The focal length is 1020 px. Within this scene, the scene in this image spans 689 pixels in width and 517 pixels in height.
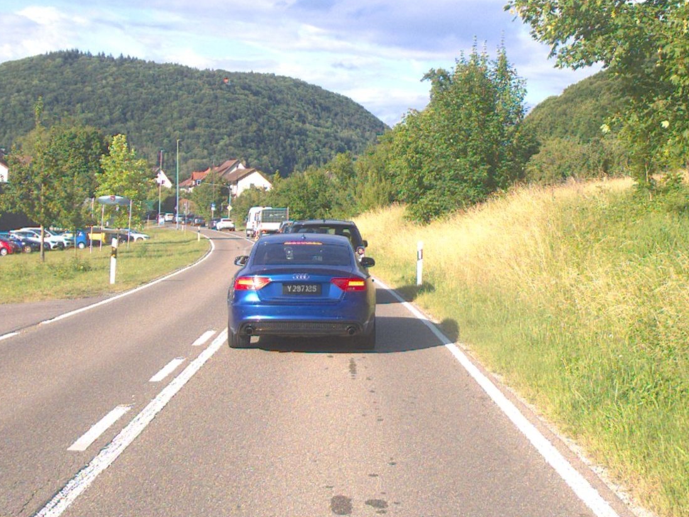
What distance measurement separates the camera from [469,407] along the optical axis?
8.57 metres

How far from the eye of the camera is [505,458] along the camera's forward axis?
676cm

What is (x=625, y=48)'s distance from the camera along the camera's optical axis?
586 inches

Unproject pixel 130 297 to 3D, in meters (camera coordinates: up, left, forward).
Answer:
(-0.76, 4.36, 20.97)

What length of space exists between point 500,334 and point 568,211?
735 inches

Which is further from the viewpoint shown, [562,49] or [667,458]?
[562,49]

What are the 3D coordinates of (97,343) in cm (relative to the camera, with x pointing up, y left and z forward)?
(-102, 315, 1310)

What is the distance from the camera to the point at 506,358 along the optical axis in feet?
37.2

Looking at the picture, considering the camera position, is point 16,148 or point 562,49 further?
point 16,148

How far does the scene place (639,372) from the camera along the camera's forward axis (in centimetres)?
859

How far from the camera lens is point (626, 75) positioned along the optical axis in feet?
54.4

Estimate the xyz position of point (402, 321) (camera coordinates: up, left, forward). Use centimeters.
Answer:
(-98, -94, 1650)

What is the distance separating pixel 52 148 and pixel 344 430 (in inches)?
1675

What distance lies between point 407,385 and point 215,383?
1.83m

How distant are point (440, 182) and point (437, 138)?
2.10 m

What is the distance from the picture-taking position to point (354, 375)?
10.4 metres

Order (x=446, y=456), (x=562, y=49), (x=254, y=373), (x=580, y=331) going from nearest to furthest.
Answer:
(x=446, y=456) → (x=254, y=373) → (x=580, y=331) → (x=562, y=49)

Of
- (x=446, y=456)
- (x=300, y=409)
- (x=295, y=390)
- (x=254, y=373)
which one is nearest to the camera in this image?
(x=446, y=456)

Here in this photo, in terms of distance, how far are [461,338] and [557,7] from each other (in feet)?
18.1

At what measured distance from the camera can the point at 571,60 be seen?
1511 centimetres

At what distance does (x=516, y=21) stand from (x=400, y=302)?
261 inches

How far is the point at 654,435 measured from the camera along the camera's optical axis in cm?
642

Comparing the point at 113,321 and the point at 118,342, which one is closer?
the point at 118,342
